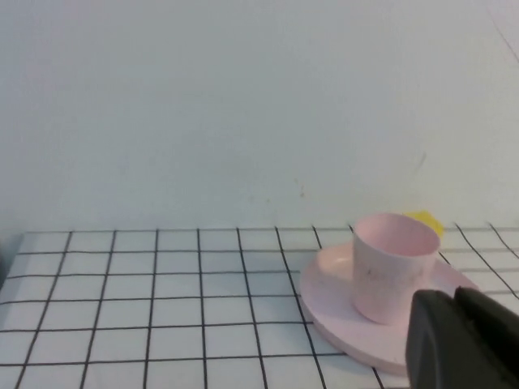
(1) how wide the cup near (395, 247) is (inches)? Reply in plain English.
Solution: The span of the cup near (395, 247) from edge to edge is 2.7 inches.
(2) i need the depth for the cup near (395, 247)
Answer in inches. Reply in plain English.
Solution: From the lens, the cup near (395, 247) is about 19.7 inches away.
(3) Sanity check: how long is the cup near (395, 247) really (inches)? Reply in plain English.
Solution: Measured along its longest side, the cup near (395, 247) is about 4.3 inches.
